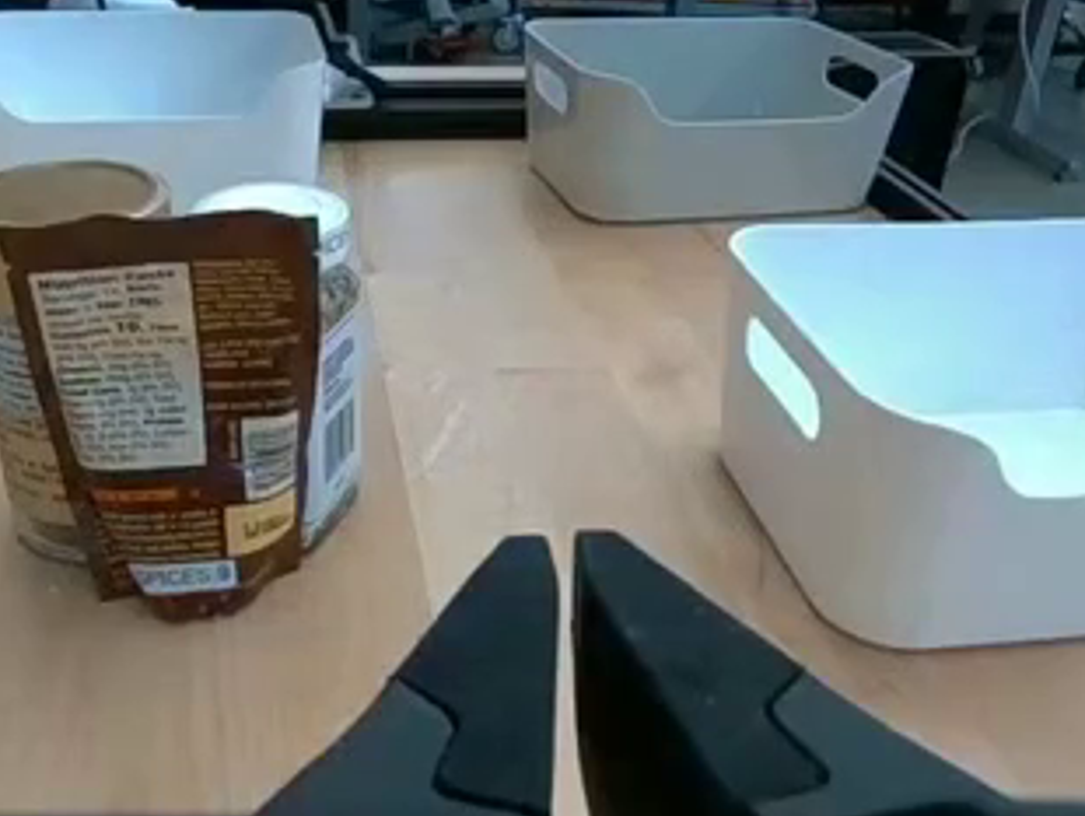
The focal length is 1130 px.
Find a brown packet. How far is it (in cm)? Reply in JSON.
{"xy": [169, 306], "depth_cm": 29.4}
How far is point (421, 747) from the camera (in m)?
0.07
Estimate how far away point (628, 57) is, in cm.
70.3
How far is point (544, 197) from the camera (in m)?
0.65
